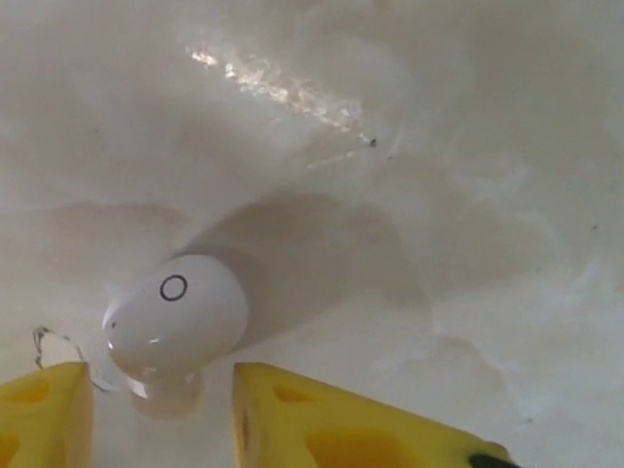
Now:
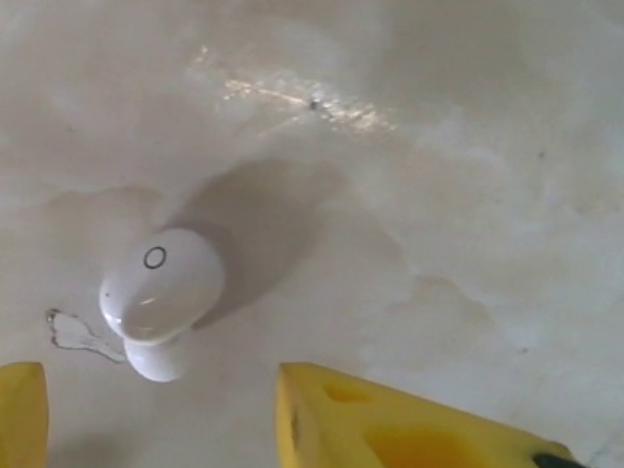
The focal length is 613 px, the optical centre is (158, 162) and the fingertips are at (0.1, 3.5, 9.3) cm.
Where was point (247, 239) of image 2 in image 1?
[274, 278]
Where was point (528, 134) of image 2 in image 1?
[587, 205]
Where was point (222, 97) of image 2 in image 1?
[276, 119]
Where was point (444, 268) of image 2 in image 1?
[469, 330]
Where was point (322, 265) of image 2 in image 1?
[346, 313]
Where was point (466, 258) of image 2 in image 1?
[493, 323]
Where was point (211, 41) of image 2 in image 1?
[277, 53]
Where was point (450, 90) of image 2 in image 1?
[520, 148]
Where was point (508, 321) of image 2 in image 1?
[520, 390]
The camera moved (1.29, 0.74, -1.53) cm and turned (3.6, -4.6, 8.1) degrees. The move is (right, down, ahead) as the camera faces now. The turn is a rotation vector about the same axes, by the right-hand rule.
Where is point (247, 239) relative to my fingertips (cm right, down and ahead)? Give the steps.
In image 1: (274, 278)
Lens distortion: small
With the camera's turn undone = (274, 278) rotated by (-3.6, 4.6, -8.1) degrees = (346, 299)
Parallax in x = 346 - 247 = 99 px
Pixels from centre = 346 - 158 = 188 px
Depth = (focal length * move right - pixels from centre * move ahead) / parallax = (613 * 1.29 - 188 * (-1.53)) / 99 = (790.77 - (-287.64)) / 99 = 1078.41 / 99 = 10.9 cm
Right of the camera = (x - centre x) * depth / focal length = (247 - 158) * 10.9 / 613 = 1.6 cm
Down from the camera = (y - centre y) * depth / focal length = (239 - 162) * 10.9 / 613 = 1.4 cm
Offset = (right, down, depth) - fingertips = (1.6, 1.4, 10.9) - (0.1, 3.5, 9.3) = (1.5, -2.1, 1.6) cm
Would the fingertips close on that exact spot? no
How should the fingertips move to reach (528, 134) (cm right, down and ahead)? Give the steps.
In image 1: (587, 205)
Lens distortion: small
With the camera's turn undone = (587, 205) rotated by (-3.6, 4.6, -8.1) degrees = (671, 179)
Parallax in x = 671 - 528 = 143 px
Pixels from centre = 671 - 158 = 513 px
Depth = (focal length * move right - pixels from centre * move ahead) / parallax = (613 * 1.29 - 513 * (-1.53)) / 143 = (790.77 - (-784.89)) / 143 = 1575.66 / 143 = 11.0 cm
Right of the camera = (x - centre x) * depth / focal length = (528 - 158) * 11.0 / 613 = 6.6 cm
Down from the camera = (y - centre y) * depth / focal length = (134 - 162) * 11.0 / 613 = -0.5 cm
Offset = (right, down, depth) - fingertips = (6.6, -0.5, 11.0) - (0.1, 3.5, 9.3) = (6.5, -4.0, 1.7) cm
Would the fingertips close on that exact spot? no
